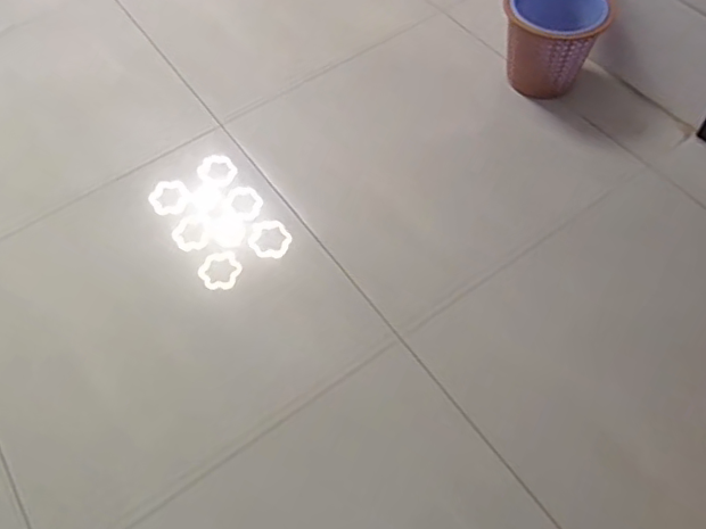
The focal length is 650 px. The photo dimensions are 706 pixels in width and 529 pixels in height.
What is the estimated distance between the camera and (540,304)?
150.3cm

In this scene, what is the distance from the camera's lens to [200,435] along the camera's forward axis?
1.363 metres

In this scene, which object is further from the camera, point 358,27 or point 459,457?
point 358,27

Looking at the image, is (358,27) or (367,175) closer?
(367,175)

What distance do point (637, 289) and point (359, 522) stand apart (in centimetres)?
79.9

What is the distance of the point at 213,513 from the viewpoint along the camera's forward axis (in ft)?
4.341

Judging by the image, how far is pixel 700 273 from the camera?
4.966 feet

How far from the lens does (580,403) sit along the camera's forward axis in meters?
1.381

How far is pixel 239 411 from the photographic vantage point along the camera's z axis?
138.1 cm

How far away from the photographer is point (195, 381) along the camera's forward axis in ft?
4.531

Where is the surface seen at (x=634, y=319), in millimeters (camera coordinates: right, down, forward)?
(623, 118, 1472)

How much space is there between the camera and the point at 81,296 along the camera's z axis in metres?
1.400

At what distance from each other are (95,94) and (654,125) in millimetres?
1621

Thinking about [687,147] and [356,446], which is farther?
[687,147]

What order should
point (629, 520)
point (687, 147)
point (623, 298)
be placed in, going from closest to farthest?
point (629, 520) → point (623, 298) → point (687, 147)

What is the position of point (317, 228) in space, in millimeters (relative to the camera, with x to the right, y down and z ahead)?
(-86, -88, 1545)

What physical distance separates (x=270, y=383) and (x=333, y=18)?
1.292 meters

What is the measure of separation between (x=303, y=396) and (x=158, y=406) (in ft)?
0.982

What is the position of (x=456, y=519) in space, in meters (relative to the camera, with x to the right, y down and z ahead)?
(0.200, 0.495, 1.320)

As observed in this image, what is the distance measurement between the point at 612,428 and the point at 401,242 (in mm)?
587

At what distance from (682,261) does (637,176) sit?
0.252 m

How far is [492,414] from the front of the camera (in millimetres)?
1381

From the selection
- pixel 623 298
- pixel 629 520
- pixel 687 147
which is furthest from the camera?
pixel 687 147
